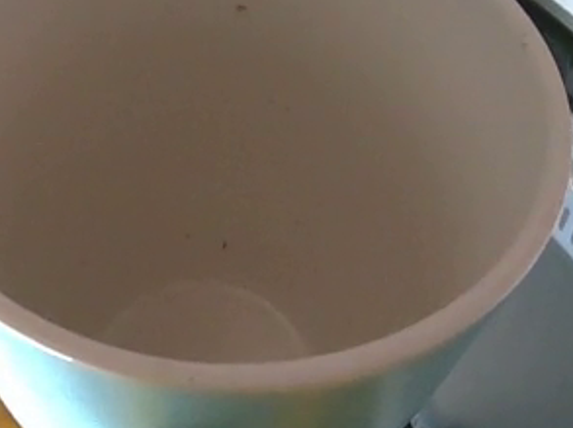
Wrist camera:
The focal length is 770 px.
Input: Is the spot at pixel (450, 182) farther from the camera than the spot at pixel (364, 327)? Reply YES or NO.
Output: NO
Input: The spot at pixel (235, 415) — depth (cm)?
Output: about 7.3 centimetres
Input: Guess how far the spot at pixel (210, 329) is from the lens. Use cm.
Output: about 15.5 centimetres
